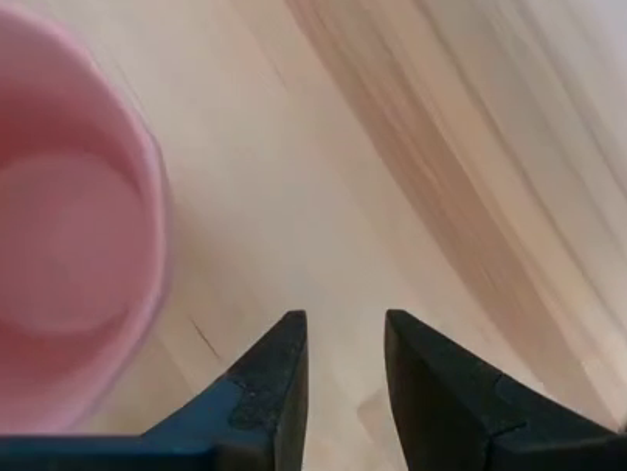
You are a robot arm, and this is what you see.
Prompt: distance from camera to pixel (90,14) (cm)?
Response: 18.5

Prompt: Pixel (575,288) — depth (cm)?
Response: 22.2

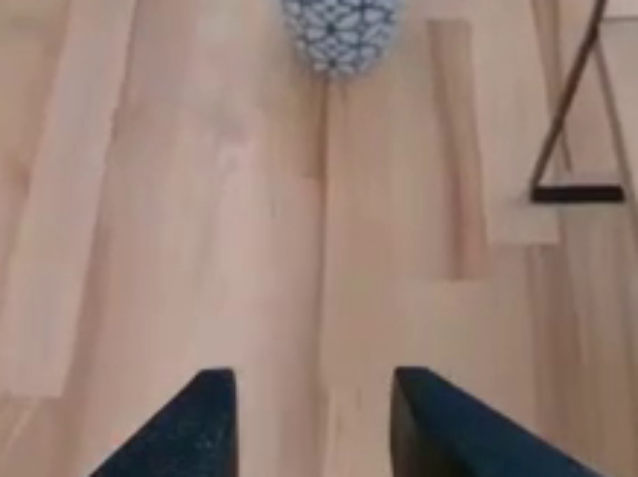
Prompt: distance from camera to pixel (254,411) (cm)?
Response: 50.3

Prompt: Pixel (613,71) — depth (cm)?
Response: 43.2

